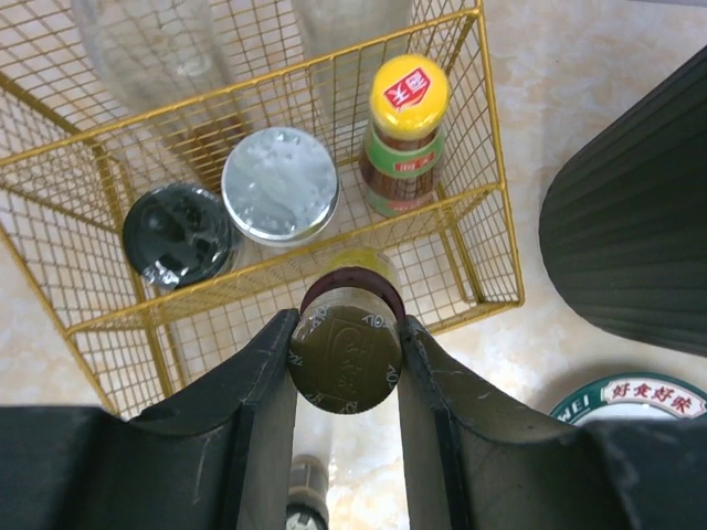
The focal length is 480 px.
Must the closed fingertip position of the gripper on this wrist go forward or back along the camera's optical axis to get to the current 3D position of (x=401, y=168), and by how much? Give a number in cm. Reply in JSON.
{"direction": "forward", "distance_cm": 9.3}

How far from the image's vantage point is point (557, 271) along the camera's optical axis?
0.398 meters

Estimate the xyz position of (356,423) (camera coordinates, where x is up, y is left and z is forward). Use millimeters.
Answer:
(-134, -2, 403)

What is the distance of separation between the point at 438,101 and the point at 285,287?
0.251 meters

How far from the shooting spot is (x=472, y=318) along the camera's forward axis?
31.1 cm

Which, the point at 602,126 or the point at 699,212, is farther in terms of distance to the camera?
the point at 602,126

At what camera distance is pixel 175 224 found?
262 millimetres

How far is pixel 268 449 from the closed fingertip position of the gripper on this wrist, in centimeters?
6.2

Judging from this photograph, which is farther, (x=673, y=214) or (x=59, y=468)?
(x=673, y=214)

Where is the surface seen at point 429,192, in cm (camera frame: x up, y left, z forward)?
(4.5, -4.7, 29.8)

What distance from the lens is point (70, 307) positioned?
1.325 ft

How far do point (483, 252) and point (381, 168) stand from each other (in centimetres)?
20.2

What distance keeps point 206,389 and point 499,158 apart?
0.215 metres

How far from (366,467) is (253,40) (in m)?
0.387

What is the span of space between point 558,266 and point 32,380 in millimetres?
451

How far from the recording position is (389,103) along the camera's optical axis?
0.194 metres

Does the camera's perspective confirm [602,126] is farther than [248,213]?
Yes

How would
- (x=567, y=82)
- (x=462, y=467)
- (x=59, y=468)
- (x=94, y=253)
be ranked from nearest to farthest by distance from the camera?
(x=59, y=468)
(x=462, y=467)
(x=94, y=253)
(x=567, y=82)

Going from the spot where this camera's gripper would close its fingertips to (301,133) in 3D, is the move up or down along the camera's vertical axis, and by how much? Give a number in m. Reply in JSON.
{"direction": "up", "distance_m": 0.084}

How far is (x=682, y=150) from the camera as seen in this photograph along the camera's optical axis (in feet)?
0.742

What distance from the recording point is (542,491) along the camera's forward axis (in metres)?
0.044

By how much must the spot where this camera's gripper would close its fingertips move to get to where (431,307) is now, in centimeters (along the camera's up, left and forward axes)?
(-1.7, -6.9, 26.5)

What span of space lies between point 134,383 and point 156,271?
0.610 ft

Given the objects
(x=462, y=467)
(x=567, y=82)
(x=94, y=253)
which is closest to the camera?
(x=462, y=467)

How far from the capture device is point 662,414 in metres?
0.403

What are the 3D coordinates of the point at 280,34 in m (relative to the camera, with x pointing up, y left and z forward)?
(0.207, 0.066, 0.425)

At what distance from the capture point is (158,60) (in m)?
0.197
